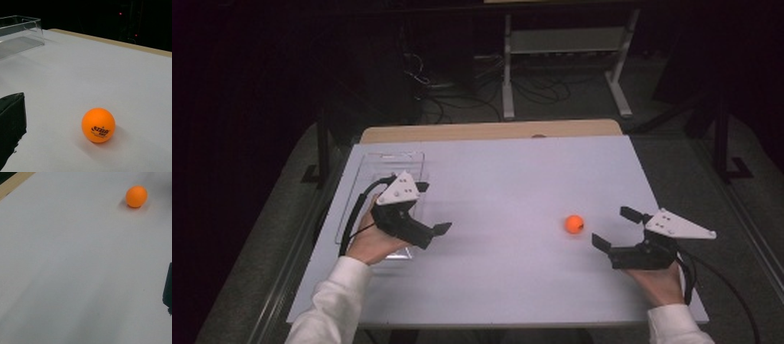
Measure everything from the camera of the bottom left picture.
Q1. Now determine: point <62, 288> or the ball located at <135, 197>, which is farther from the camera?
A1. ball located at <135, 197>

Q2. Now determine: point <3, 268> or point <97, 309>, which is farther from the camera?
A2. point <3, 268>

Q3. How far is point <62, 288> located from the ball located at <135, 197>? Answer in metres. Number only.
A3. 0.222

